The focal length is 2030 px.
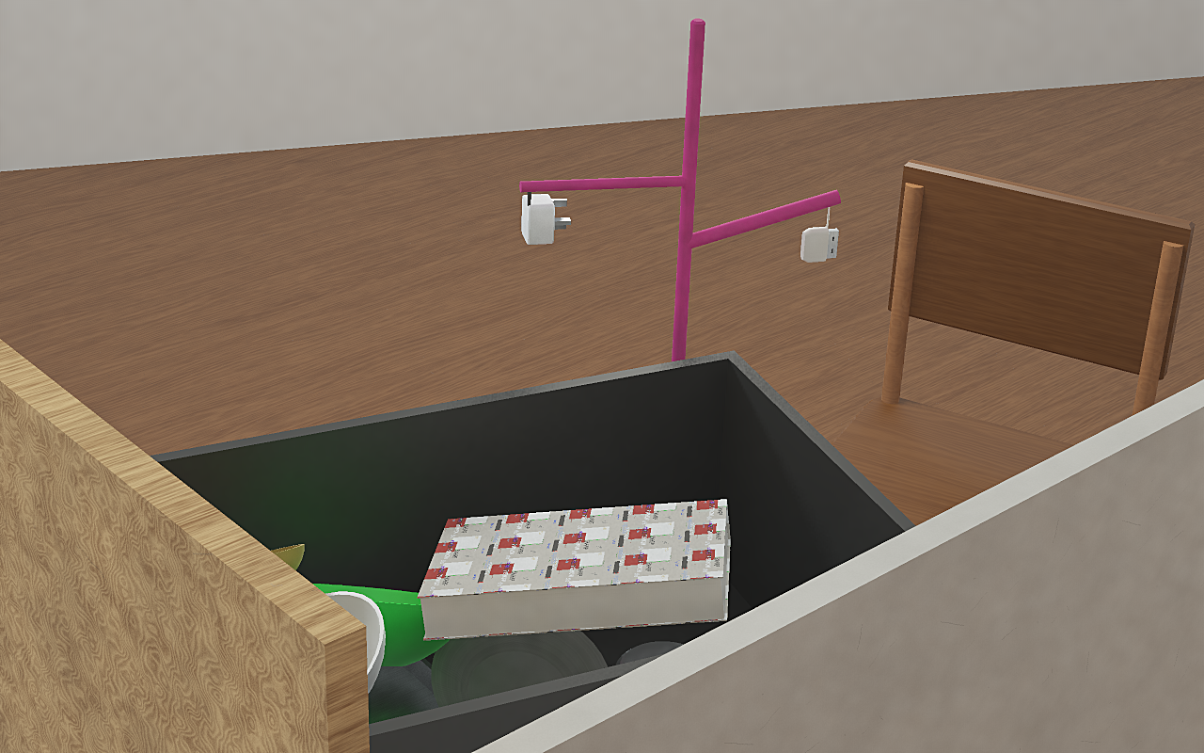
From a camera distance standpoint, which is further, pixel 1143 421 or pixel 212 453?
pixel 212 453

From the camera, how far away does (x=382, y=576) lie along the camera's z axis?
174.8 centimetres

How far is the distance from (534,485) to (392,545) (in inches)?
5.30

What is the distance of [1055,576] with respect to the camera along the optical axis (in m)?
1.175

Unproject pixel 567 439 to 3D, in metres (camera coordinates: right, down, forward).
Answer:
(-0.030, 0.054, 1.762)

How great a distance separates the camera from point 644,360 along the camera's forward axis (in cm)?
419.9

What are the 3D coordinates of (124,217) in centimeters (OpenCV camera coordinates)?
(-111.6, -37.0, 473.6)

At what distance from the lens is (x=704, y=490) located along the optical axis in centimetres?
185.3

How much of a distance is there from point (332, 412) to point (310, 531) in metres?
2.285

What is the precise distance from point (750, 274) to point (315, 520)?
2963 millimetres

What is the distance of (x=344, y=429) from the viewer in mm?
1665

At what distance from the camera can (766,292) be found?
450.1cm

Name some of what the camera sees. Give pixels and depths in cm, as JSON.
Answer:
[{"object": "plug", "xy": [818, 244], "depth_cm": 189.1}]

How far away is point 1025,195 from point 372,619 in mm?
1632

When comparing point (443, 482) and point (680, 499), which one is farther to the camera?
point (680, 499)

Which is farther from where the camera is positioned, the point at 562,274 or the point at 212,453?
the point at 562,274

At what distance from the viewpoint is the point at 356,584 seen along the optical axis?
1740 mm

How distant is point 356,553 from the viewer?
172.6cm
